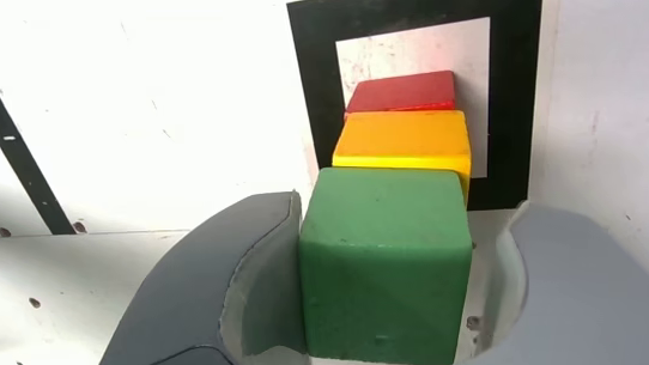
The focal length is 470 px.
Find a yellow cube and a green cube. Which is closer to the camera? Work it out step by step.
Yellow cube: at (412, 140), depth ≈ 14.7 cm
Green cube: at (386, 244), depth ≈ 10.9 cm
Compare the depths: 10.9 < 14.7
Answer: green cube
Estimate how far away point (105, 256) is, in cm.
31.1
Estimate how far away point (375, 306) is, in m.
0.12
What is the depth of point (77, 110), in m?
0.25
